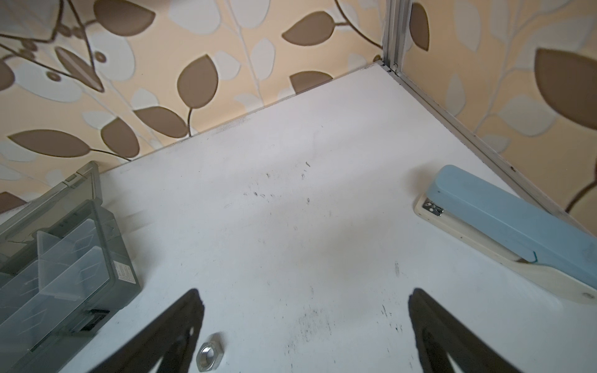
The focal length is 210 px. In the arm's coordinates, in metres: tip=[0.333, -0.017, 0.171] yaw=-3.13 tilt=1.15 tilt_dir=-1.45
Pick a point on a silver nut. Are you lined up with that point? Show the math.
Silver nut: at (210, 356)
Spot straight below the gripper: (341, 335)
Offset right in the image ≈ -0.147 m
Offset up in the image ≈ -0.017 m
Image right, in the arm's axes = (cos(yaw), sin(yaw)) = (cos(-3.13), sin(-3.13)) = (-1.000, -0.012)
Image up, in the arm's axes = (-sin(yaw), cos(yaw)) = (0.012, -1.000)
Move = offset right × image right + offset up × image up = -0.147 × (-1.000, -0.012) + (-0.017) × (0.012, -1.000) = (0.147, 0.019) m
Goal = tip + move = (0.333, -0.017) + (0.147, 0.019) = (0.480, 0.002) m
Distance to move = √(0.147² + 0.019²) = 0.148 m
Lined up (within 0.02 m)? 0.148 ≥ 0.02, so no
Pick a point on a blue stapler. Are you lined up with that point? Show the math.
Blue stapler: at (510, 226)
Spot straight below the gripper: (341, 335)
Offset right in the image ≈ 0.165 m
Offset up in the image ≈ 0.070 m
Image right, in the arm's axes = (cos(yaw), sin(yaw)) = (cos(-3.13), sin(-3.13)) = (-1.000, -0.012)
Image up, in the arm's axes = (-sin(yaw), cos(yaw)) = (0.012, -1.000)
Move = offset right × image right + offset up × image up = 0.165 × (-1.000, -0.012) + 0.070 × (0.012, -1.000) = (-0.164, -0.072) m
Goal = tip + move = (0.333, -0.017) + (-0.164, -0.072) = (0.169, -0.089) m
Distance to move = √((-0.164)² + (-0.072)²) = 0.179 m
Lined up (within 0.02 m)? 0.179 ≥ 0.02, so no
